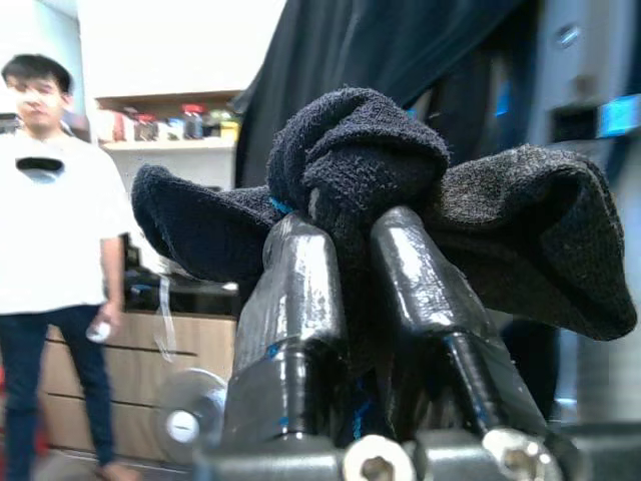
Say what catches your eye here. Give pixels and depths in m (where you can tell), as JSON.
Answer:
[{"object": "person", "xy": [50, 261]}, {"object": "sock", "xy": [361, 170], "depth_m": 0.082}]

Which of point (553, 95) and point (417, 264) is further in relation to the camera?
point (553, 95)

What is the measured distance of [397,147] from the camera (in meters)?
0.087

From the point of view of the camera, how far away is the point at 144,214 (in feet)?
0.363

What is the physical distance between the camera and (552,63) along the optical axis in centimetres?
23.0

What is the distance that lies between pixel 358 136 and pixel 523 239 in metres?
0.043

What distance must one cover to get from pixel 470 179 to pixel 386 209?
0.083 feet

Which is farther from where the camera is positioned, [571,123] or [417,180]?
[571,123]

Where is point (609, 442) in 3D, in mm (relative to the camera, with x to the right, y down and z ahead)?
(33, 23, 46)

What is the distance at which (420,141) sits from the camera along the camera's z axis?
3.43 inches

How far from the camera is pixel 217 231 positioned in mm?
101

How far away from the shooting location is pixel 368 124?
0.285 feet

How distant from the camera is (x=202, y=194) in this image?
99 mm

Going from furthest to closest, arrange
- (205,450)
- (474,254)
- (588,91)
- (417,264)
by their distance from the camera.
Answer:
(588,91)
(474,254)
(417,264)
(205,450)

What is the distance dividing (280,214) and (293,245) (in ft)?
0.089

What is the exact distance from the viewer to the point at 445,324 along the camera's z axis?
2.26 inches

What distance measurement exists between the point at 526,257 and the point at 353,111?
0.051 metres

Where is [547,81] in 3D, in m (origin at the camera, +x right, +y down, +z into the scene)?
(0.130, -0.088, 0.232)
